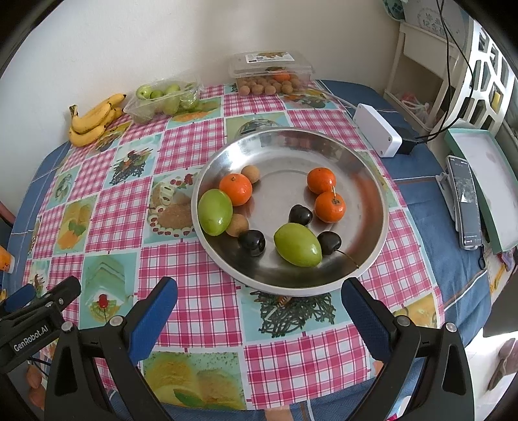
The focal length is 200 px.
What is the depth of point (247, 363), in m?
0.159
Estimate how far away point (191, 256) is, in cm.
22.0
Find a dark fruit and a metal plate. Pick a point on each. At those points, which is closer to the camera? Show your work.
Dark fruit: pixel (301, 215), depth ≈ 21.4 cm
Metal plate: pixel (285, 154), depth ≈ 28.5 cm
Compare the depths: 21.4 < 28.5
Closer to the camera: dark fruit
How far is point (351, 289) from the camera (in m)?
0.091
